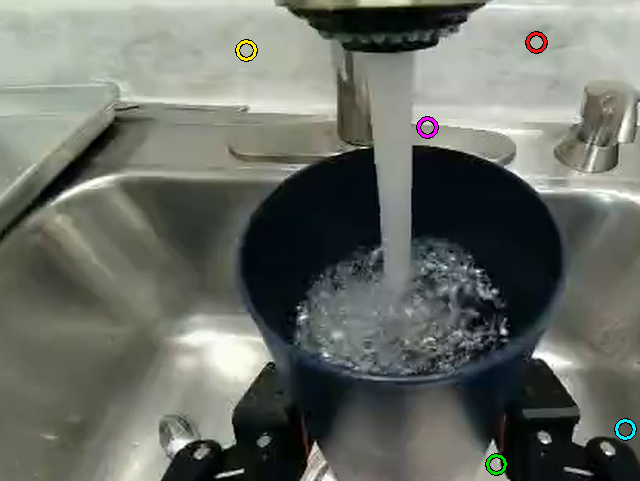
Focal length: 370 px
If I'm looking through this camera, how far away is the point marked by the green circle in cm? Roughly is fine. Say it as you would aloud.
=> thirty centimetres
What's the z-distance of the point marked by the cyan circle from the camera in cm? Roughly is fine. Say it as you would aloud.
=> twenty-seven centimetres
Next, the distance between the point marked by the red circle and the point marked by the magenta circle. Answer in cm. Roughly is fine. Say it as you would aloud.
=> twelve centimetres
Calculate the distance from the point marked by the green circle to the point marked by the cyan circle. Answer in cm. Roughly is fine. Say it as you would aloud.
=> twelve centimetres
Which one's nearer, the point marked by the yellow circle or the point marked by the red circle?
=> the point marked by the red circle
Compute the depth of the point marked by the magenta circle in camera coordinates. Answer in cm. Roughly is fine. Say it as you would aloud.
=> thirty-four centimetres
